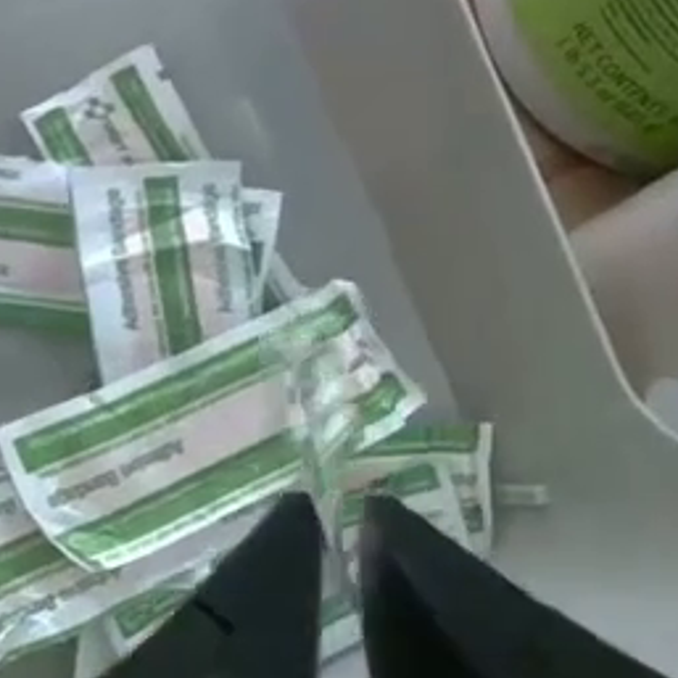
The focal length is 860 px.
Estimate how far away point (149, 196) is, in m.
0.173
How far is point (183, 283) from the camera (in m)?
0.174
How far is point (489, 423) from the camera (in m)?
0.204
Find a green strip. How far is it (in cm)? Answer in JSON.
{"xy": [133, 91], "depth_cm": 18.9}
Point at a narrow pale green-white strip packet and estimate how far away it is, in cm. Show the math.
Pixel: (167, 449)
Edge pixels: (31, 510), (389, 354)
Size in pixels = √((389 − 31)² + (510 − 354)²) = 391 px
Physical size ≈ 7.9 cm
Depth = focal length × physical size / size in pixels = 860 × 7.9 / 391 = 17.4 cm
